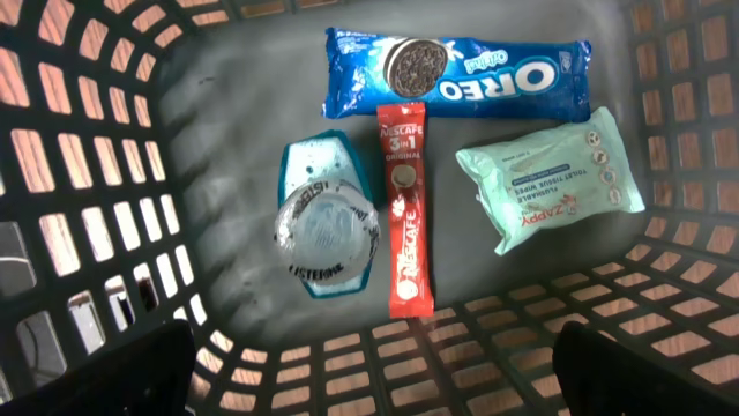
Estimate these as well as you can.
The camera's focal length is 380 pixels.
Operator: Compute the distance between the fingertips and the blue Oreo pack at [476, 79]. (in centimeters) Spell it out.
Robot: twenty-two centimetres
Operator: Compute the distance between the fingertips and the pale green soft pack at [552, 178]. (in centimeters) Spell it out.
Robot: twenty-three centimetres
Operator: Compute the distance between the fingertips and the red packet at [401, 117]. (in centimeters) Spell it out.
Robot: nineteen centimetres
